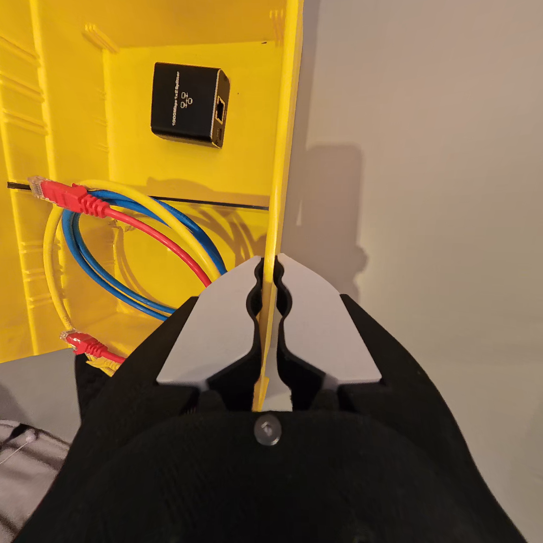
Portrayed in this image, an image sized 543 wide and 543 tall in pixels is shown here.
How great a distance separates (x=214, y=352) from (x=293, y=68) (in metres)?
0.125

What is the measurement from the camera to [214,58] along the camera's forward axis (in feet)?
0.607

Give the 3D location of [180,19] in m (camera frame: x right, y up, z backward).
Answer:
(-0.066, 0.184, -0.167)

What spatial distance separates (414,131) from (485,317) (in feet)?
0.525

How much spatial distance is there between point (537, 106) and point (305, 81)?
0.531 ft

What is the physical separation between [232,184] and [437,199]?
16.7cm

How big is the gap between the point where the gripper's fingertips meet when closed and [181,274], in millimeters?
124

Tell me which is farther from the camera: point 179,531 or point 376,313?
point 376,313

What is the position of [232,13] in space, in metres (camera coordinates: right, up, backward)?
(-0.027, 0.179, -0.158)

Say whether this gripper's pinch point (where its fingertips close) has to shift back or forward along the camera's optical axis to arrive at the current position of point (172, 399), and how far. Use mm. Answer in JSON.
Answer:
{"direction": "back", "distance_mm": 85}

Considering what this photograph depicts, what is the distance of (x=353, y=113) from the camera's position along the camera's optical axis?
179 mm

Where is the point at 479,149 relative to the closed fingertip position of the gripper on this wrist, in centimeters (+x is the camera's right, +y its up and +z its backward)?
(15.4, 8.3, -2.2)

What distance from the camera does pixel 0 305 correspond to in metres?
0.170

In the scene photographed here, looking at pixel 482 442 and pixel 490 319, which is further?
pixel 482 442

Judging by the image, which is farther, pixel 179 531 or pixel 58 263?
pixel 58 263

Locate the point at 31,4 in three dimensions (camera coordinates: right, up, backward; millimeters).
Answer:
(-164, 182, -155)

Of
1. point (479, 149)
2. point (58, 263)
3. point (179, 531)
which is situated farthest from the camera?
point (58, 263)

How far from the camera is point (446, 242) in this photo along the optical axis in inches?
7.20

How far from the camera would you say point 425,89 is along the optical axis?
167mm

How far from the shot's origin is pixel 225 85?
178mm

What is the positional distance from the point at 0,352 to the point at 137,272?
0.111m

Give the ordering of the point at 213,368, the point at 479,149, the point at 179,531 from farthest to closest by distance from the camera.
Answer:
the point at 479,149
the point at 213,368
the point at 179,531

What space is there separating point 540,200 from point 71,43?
1.224ft

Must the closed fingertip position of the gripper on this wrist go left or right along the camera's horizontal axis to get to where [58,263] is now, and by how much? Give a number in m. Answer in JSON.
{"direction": "left", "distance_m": 0.186}

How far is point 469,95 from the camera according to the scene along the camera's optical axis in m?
0.162

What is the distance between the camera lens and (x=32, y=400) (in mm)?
339

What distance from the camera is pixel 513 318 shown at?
18.3 centimetres
